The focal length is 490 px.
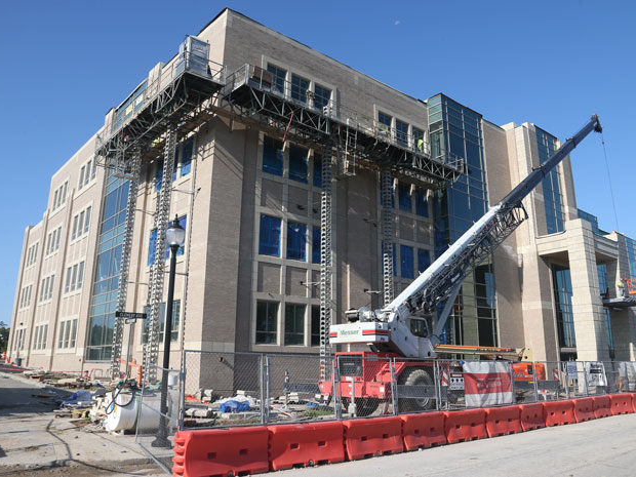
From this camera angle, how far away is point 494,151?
38.2 meters

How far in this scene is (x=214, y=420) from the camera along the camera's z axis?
46.1 feet

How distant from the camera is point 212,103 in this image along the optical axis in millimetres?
23840

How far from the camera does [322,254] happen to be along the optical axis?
2479 cm

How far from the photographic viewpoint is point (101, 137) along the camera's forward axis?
112ft

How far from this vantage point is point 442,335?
102 ft

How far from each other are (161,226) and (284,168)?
685 cm

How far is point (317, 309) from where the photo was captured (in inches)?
1009

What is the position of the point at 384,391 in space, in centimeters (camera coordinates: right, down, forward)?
(204, 469, 1503)

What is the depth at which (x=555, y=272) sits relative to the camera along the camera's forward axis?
125 ft

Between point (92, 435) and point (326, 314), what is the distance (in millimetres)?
13033

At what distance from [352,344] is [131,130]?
17.7 metres

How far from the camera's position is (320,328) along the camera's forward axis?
81.1 ft

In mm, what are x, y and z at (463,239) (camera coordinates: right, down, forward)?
(7057, 47, 23585)

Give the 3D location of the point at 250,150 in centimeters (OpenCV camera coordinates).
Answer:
(-337, -445, 2495)

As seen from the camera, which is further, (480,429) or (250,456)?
(480,429)

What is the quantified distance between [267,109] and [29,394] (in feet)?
58.3

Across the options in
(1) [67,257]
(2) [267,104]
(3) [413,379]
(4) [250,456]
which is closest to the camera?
(4) [250,456]

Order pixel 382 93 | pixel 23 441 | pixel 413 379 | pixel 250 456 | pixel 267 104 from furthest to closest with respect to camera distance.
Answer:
1. pixel 382 93
2. pixel 267 104
3. pixel 413 379
4. pixel 23 441
5. pixel 250 456

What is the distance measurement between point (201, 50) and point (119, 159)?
33.9 ft

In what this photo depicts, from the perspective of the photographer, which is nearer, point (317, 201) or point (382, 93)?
point (317, 201)

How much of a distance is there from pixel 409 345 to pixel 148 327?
43.7ft
